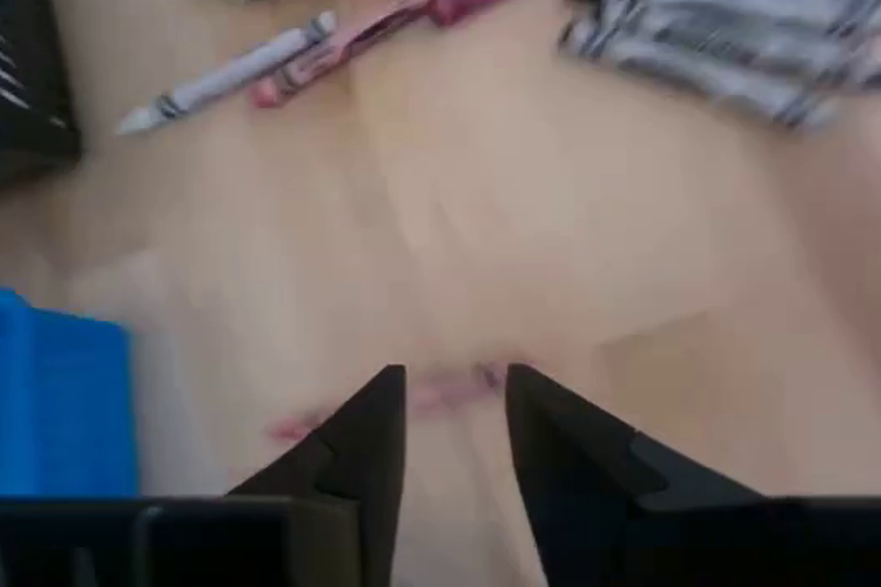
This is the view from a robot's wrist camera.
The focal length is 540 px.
How far must the jaws travel forward to reach the level of the dark red crayon seen at (447, 389)? Tell me briefly.
=> Approx. 5.7 centimeters.
For the gripper to line up with the dark red crayon seen at (447, 389), what vertical move in the gripper frame is needed? Tell me briefly.
=> That's 3.6 centimeters down, gripper frame.
